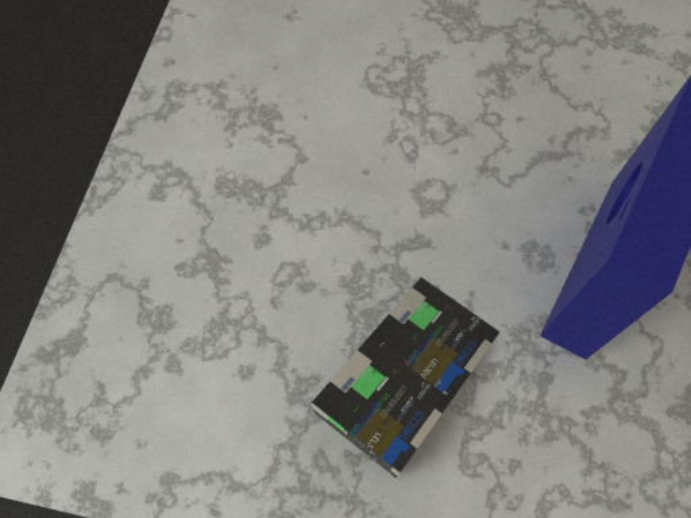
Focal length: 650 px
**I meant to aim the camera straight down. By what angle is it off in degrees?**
24

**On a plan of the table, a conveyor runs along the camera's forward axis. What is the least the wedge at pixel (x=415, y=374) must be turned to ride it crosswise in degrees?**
52

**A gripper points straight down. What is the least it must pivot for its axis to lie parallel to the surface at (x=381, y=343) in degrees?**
75

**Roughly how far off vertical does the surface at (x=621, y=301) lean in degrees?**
0

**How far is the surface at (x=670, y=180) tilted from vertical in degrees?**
90

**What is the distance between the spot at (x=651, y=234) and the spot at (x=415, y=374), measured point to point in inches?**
5

